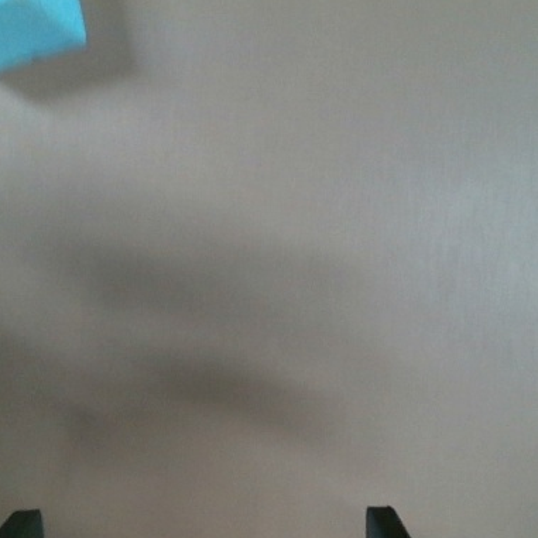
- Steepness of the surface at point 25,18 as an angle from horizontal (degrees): 88
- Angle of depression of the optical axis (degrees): 83
